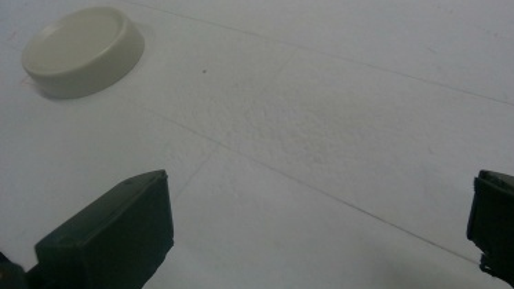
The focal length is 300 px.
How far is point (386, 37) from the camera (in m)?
0.21
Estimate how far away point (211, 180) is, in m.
0.17
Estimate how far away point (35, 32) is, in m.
0.28
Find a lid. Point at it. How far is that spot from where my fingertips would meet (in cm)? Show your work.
Where the fingertips would meet: pixel (315, 179), depth: about 11.2 cm
Lid: pixel (83, 51), depth: about 21.2 cm
Forward = object depth - fingertip depth = 21.2 - 11.2 = 10.0 cm
Right of the fingertips: about -15.7 cm
Down from the fingertips: about -8.6 cm
Distance = sqrt(forward^2 + right^2 + down^2) = sqrt(10.0^2 + (-15.7)^2 + (-8.6)^2) = 20.5 cm
